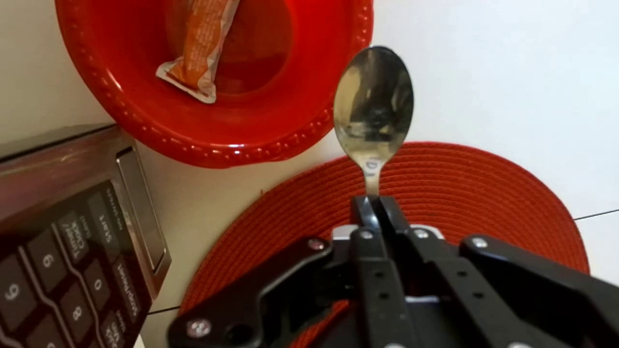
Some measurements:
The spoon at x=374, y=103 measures 3.7 cm across.
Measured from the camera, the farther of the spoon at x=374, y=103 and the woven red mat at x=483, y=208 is the woven red mat.
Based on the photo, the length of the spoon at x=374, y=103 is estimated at 5.4 cm.
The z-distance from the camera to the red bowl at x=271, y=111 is 21.6 cm.
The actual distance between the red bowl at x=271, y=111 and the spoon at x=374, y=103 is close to 7.4 cm.
